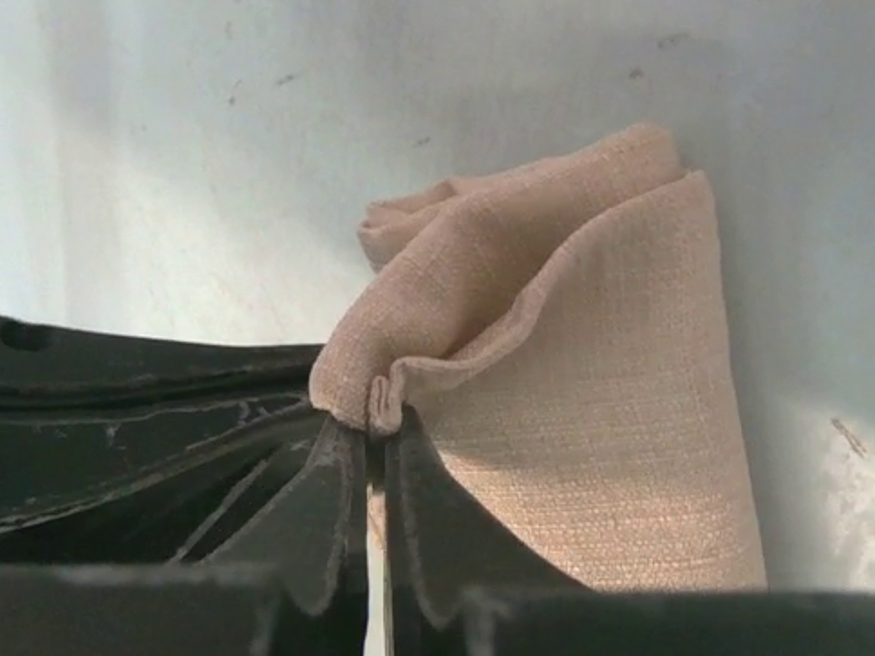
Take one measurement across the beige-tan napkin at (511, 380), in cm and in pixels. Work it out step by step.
Real span ≈ 7.2 cm
Endpoints: (318, 407), (727, 351)
Span in pixels = √((727 - 318)² + (407 - 351)²) = 413 px
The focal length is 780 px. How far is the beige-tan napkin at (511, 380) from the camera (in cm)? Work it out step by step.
Depth = focal length × real span / span in pixels = 780 × 7.2 / 413 = 13.6 cm
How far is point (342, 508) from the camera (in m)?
0.093
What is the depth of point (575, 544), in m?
0.142
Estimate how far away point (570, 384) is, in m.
0.139
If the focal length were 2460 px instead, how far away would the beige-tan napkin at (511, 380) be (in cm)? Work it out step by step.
Depth = focal length × real span / span in pixels = 2460 × 7.2 / 413 = 42.9 cm
